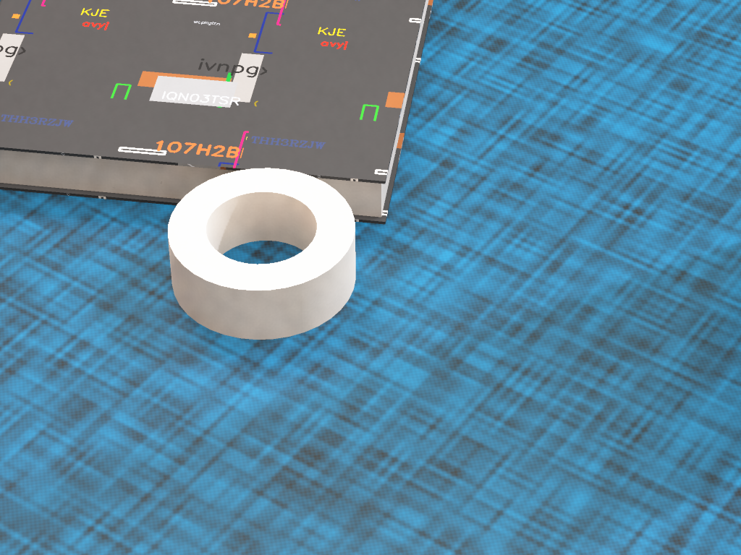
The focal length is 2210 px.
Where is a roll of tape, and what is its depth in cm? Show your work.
Pixel: (264, 287)
Endpoints: (169, 255), (355, 252)
Span in the image = √((355 − 169)² + (255 − 252)²) = 186 px
True span ≈ 5.3 cm
Depth = focal length × true span ÷ span in the image = 2210 × 5.3 ÷ 186 = 63.0 cm
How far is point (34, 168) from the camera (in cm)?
67.4
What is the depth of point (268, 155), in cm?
66.4
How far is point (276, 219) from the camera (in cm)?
65.5
